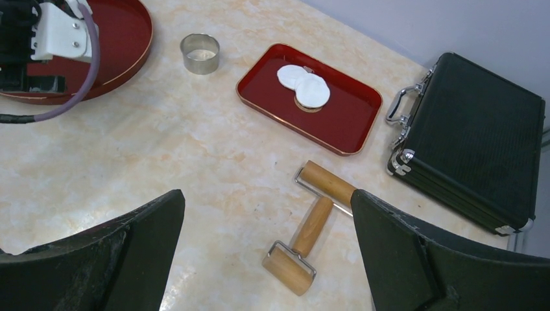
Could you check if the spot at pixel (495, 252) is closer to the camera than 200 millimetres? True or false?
true
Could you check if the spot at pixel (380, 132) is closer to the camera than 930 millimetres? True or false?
true
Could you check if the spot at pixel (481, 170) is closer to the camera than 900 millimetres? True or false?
true
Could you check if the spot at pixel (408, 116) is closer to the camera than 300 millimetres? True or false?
false
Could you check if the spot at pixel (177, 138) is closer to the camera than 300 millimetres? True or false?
false
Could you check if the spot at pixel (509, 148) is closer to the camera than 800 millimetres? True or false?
true
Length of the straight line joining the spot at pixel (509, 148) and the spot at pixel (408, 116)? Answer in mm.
160 millimetres
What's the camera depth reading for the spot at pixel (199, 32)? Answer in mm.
562 millimetres
